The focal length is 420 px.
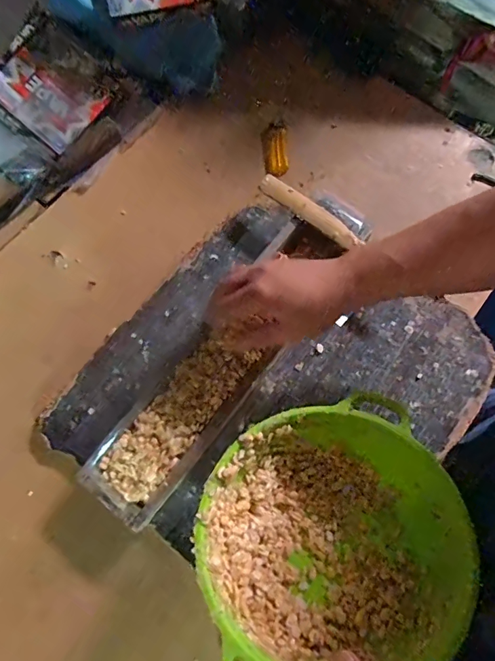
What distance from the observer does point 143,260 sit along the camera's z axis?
56.3 centimetres

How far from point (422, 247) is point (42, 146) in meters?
0.515

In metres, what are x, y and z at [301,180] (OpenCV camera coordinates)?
(0.075, -0.210, 0.582)

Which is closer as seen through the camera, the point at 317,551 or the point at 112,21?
the point at 317,551

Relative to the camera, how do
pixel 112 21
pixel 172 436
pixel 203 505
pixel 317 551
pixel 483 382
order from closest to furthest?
pixel 203 505, pixel 317 551, pixel 172 436, pixel 483 382, pixel 112 21

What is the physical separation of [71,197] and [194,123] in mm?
201

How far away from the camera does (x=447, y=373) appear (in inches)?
19.23

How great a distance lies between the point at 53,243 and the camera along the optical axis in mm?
555

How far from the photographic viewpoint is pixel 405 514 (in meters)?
0.394

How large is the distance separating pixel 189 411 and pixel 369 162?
0.417 meters

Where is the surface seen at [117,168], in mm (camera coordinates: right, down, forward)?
(-181, -225, 580)

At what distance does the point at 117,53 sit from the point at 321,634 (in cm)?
70.0

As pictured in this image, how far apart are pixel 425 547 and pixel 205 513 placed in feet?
0.653

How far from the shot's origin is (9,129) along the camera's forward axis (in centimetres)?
57.3

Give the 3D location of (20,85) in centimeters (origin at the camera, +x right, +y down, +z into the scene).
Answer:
(-31.5, -33.9, 57.7)

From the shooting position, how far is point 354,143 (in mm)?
582

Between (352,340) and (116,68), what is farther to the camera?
(116,68)

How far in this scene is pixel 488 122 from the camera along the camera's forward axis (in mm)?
625

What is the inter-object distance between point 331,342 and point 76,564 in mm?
380

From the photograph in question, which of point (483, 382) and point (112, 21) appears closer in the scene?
point (483, 382)

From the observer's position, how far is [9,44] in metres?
0.575

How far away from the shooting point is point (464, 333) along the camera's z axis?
0.501 meters

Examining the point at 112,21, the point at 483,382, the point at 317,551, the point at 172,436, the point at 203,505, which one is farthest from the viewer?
the point at 112,21
